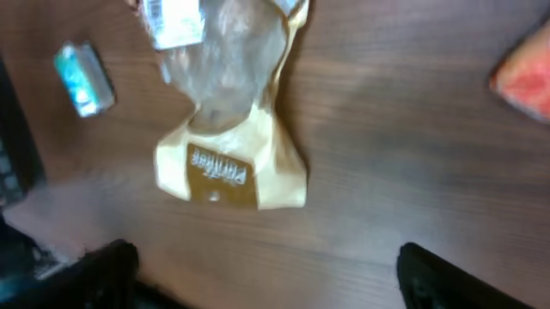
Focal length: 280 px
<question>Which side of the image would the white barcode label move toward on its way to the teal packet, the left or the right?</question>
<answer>left</answer>
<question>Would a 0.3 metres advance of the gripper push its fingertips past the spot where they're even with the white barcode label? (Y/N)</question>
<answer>Y.</answer>
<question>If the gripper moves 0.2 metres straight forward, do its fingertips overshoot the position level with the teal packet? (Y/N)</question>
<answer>N.</answer>
